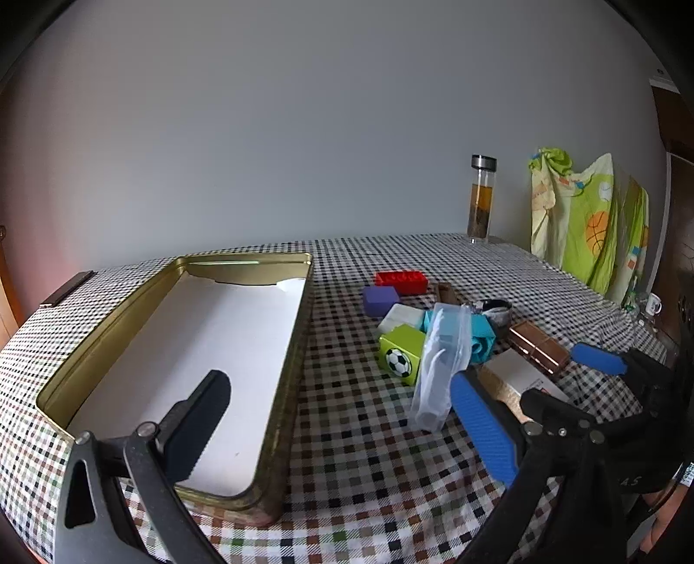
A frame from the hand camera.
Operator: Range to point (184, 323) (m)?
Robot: 0.249 m
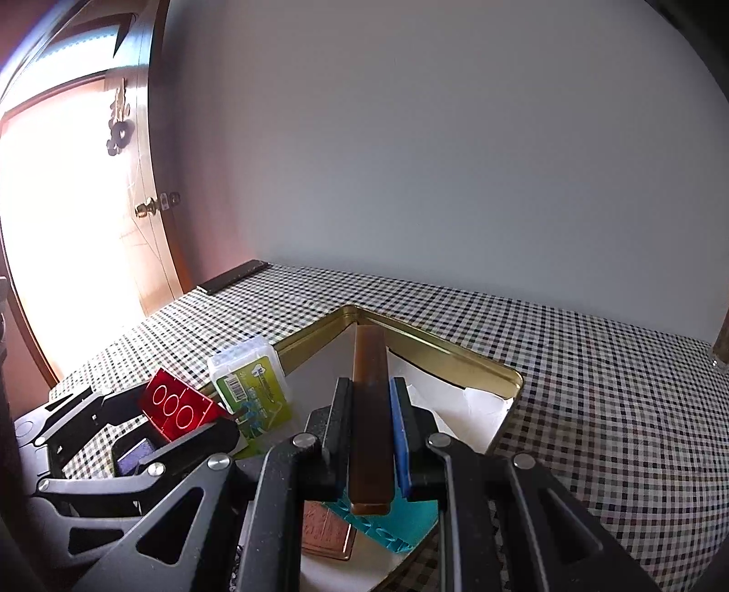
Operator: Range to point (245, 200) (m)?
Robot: 0.602 m
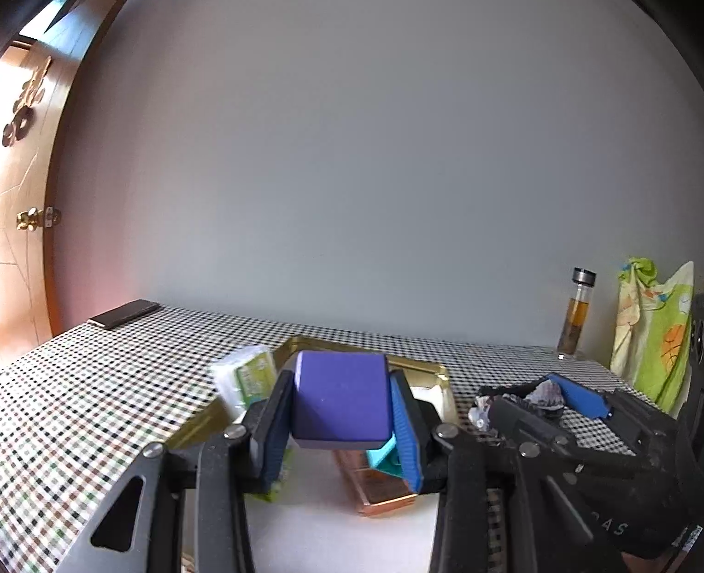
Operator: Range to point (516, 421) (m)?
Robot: 0.115 m
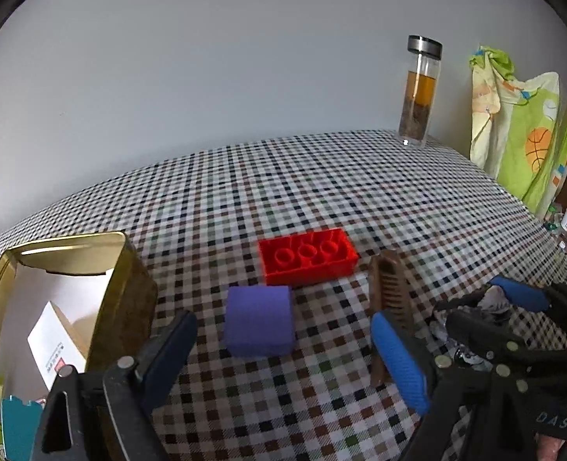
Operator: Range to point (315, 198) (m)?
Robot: 0.238 m
